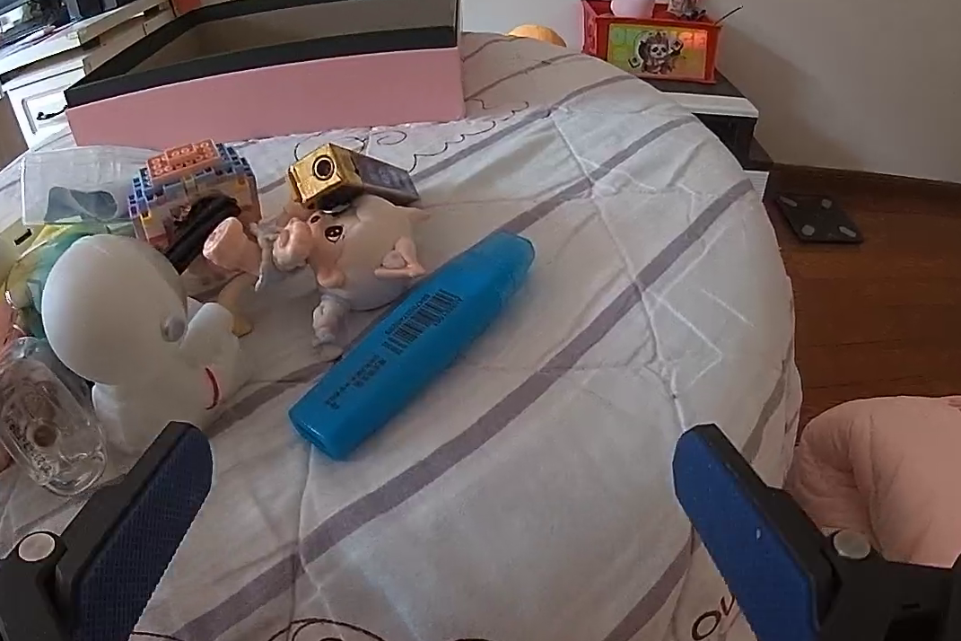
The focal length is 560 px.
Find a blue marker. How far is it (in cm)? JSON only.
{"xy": [417, 346], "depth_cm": 16.4}
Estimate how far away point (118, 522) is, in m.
0.072
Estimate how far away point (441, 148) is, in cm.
29.3
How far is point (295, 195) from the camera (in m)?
0.184
